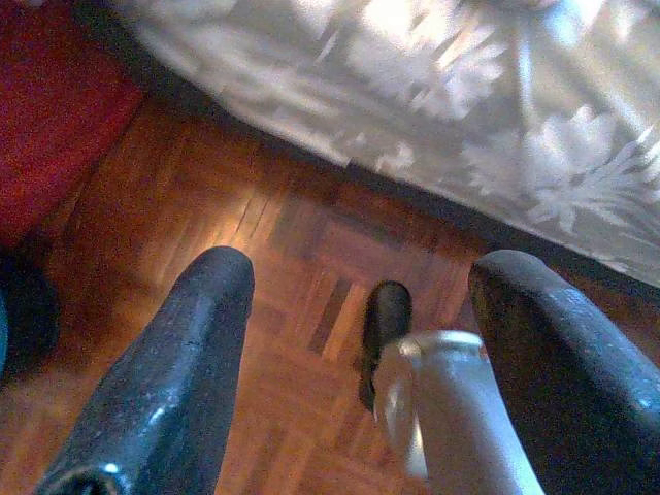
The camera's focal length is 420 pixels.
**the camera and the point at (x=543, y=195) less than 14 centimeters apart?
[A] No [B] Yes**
[A]

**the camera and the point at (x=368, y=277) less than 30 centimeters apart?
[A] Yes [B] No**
[B]

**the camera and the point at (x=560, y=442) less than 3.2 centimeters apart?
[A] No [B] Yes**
[A]

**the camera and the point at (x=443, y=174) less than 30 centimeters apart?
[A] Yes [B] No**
[B]

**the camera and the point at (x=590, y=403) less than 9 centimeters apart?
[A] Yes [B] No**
[A]

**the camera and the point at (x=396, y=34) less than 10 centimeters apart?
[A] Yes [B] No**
[B]

